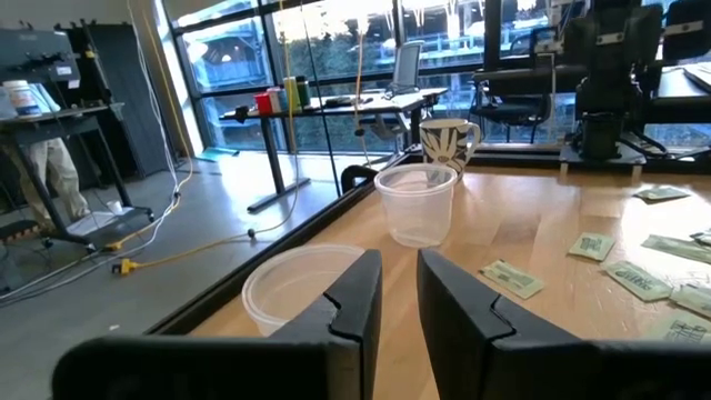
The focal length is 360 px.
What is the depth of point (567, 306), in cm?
33.1
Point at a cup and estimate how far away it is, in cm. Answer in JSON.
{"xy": [448, 148], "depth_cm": 62.5}
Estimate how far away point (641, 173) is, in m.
0.592
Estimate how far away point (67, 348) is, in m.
1.691
